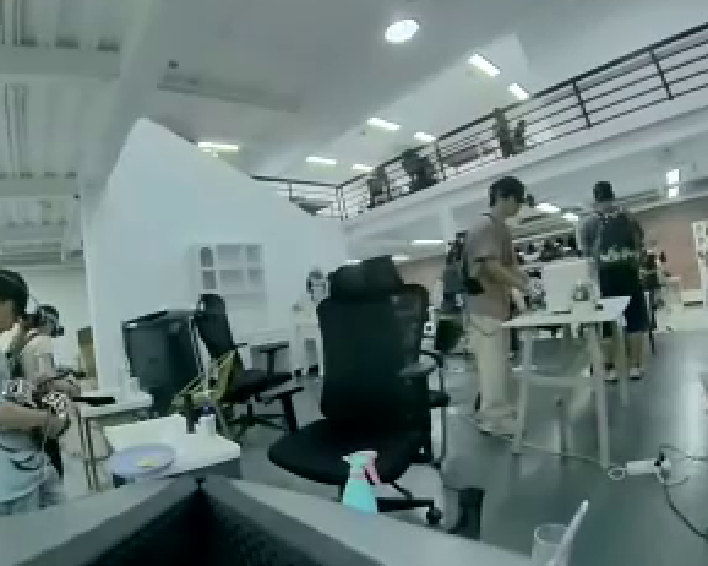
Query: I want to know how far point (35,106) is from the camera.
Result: 1.73 meters.
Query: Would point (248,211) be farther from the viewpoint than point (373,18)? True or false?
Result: False.
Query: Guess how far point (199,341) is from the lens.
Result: 2.80 meters.
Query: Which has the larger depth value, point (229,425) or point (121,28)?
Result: Point (229,425).
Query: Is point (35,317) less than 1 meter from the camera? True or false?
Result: False.
